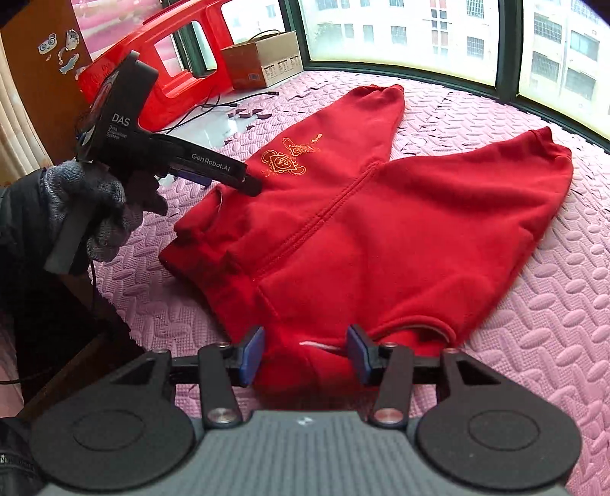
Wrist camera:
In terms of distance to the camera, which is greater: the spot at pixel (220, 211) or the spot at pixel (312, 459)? The spot at pixel (220, 211).
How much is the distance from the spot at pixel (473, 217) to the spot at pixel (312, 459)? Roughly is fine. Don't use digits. Twenty-six centimetres.
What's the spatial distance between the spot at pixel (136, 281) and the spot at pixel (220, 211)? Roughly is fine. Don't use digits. Twelve centimetres.
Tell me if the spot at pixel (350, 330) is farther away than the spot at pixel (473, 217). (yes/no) No.
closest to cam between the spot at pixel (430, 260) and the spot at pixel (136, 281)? The spot at pixel (430, 260).
